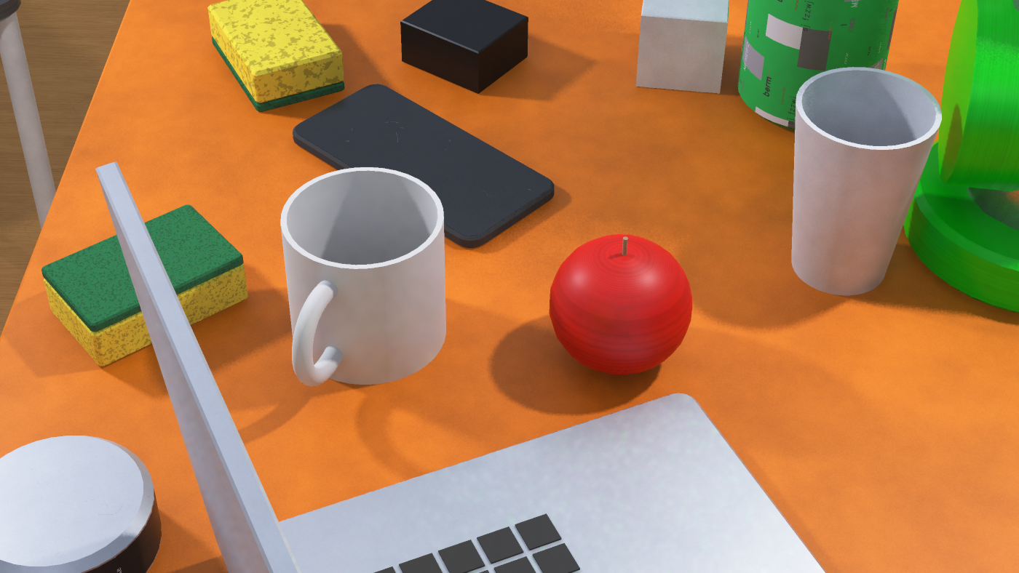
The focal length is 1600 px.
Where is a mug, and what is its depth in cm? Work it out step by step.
Location: (364, 301)
Endpoints: (360, 167), (367, 384)
Size in pixels = sqrt((367 - 360)^2 + (384 - 167)^2) = 217 px
Physical size: about 11.2 cm
Depth = focal length * physical size / size in pixels = 1600 * 11.2 / 217 = 82.6 cm
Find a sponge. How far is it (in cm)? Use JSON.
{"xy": [109, 295], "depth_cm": 82.3}
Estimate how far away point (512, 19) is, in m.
1.026
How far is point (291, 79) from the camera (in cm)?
99.5
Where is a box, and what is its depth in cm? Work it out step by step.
Location: (464, 41)
Endpoints: (407, 17), (520, 62)
Size in pixels = sqrt((520 - 407)^2 + (62 - 17)^2) = 122 px
Physical size: about 7.8 cm
Depth = focal length * physical size / size in pixels = 1600 * 7.8 / 122 = 102.3 cm
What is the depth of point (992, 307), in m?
0.870
